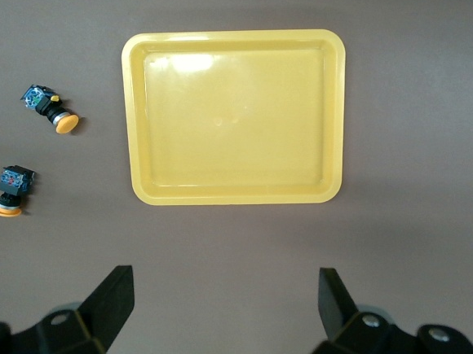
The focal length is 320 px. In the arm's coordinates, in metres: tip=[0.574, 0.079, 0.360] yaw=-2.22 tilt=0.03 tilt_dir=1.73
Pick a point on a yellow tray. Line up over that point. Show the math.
Yellow tray: at (236, 111)
Where the gripper would land: (246, 165)
Gap right in the picture: about -0.016 m
Gap up in the picture: about 0.089 m
Picture right, in the arm's axes = (cos(yaw), sin(yaw)) = (cos(-2.22), sin(-2.22)) = (-0.605, -0.797)
Picture up, in the arm's axes = (-sin(yaw), cos(yaw)) = (0.797, -0.605)
Move = gap right * picture right + gap up * picture up = -0.016 * (-0.605, -0.797) + 0.089 * (0.797, -0.605) = (0.081, -0.041) m
Goal = tip + move = (0.574, 0.079) + (0.081, -0.041) = (0.655, 0.038) m
Length of the move = sqrt(0.081^2 + (-0.041)^2) = 0.091 m
Lined up before the move (within 0.02 m)? 0.091 >= 0.02, so no
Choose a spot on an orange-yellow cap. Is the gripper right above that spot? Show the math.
Orange-yellow cap: at (67, 122)
Where the gripper would land: (246, 165)
Gap right in the picture: about -0.279 m
Gap up in the picture: about 0.076 m
Picture right, in the arm's axes = (cos(yaw), sin(yaw)) = (cos(-2.22), sin(-2.22)) = (-0.605, -0.797)
Picture up, in the arm's axes = (-sin(yaw), cos(yaw)) = (0.797, -0.605)
Move = gap right * picture right + gap up * picture up = -0.279 * (-0.605, -0.797) + 0.076 * (0.797, -0.605) = (0.229, 0.176) m
Goal = tip + move = (0.574, 0.079) + (0.229, 0.176) = (0.803, 0.255) m
Length of the move = sqrt(0.229^2 + 0.176^2) = 0.289 m
Lined up (within 0.02 m)? 0.289 >= 0.02, so no
